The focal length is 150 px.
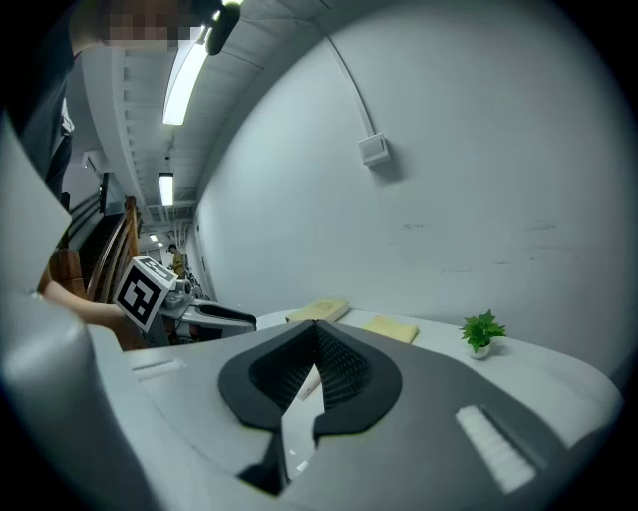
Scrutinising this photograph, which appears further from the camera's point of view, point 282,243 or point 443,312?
point 282,243

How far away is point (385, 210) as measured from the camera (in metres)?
0.477

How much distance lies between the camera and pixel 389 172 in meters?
0.441

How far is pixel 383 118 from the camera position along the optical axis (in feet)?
1.321

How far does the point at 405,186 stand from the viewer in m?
0.421

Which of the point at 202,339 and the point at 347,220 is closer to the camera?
the point at 202,339

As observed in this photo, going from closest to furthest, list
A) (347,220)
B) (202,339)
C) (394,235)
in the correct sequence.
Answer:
(202,339)
(394,235)
(347,220)

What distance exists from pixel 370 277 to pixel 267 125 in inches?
42.45

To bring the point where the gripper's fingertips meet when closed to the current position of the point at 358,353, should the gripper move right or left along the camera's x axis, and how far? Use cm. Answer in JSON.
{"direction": "right", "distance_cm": 2.6}

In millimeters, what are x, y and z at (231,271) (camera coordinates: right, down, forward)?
(-988, 253, 1538)

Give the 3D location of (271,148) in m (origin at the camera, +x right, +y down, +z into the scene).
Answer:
(-0.292, -0.611, 0.788)

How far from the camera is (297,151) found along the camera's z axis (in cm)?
66.5

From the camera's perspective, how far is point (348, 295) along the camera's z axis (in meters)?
0.627

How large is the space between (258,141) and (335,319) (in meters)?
1.170

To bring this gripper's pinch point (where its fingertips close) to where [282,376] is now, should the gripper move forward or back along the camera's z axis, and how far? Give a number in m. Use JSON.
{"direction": "back", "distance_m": 0.039}

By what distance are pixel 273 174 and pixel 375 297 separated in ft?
2.733

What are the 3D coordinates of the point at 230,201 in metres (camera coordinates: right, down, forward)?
(-0.844, -0.457, 1.269)

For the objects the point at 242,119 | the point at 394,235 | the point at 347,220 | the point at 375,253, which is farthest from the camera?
the point at 242,119

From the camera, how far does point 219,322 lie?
0.163m

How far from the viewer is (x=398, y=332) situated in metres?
0.389

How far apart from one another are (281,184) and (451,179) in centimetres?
75.5

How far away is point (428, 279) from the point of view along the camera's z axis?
422 mm

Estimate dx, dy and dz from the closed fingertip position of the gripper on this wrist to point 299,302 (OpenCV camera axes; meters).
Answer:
(-0.113, 0.260, 0.743)

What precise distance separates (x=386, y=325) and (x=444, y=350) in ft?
0.640

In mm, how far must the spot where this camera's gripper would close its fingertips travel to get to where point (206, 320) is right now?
152

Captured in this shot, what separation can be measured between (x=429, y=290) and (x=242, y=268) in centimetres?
139.9

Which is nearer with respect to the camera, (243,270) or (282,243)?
(282,243)
